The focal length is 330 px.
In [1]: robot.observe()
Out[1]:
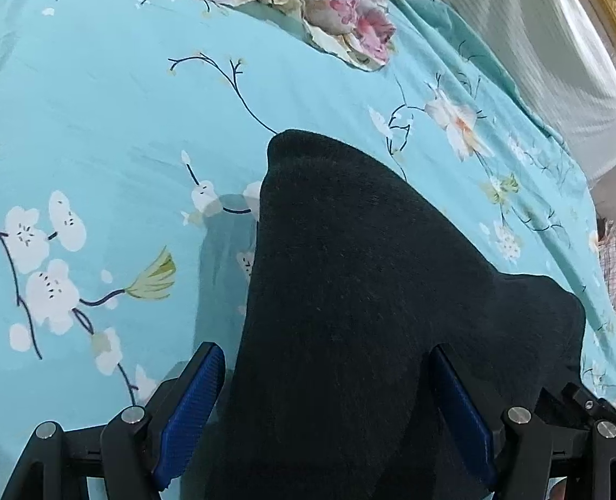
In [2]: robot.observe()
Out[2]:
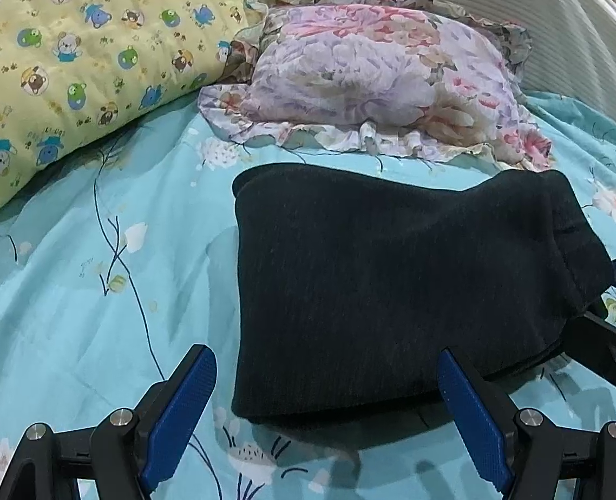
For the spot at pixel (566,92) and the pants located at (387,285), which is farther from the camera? the spot at pixel (566,92)
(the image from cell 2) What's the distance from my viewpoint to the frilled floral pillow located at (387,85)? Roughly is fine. about 35 cm
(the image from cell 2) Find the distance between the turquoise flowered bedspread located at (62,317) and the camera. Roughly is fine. about 18 cm
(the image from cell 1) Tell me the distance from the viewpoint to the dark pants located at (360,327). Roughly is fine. about 10 cm
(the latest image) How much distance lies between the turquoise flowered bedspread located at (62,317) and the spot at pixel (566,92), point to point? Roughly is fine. about 73 cm
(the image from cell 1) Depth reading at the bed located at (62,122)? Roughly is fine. about 13 cm
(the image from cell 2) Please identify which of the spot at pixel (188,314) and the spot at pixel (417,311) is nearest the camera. the spot at pixel (417,311)
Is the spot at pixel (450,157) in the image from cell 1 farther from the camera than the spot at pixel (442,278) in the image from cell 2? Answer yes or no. yes
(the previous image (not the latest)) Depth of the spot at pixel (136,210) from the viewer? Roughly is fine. about 14 cm
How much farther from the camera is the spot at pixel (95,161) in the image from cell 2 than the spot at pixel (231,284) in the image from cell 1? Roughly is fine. 15 cm
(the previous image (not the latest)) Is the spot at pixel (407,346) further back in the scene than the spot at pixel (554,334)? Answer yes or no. no
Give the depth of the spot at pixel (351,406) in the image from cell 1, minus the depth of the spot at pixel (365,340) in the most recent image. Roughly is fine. -4 cm
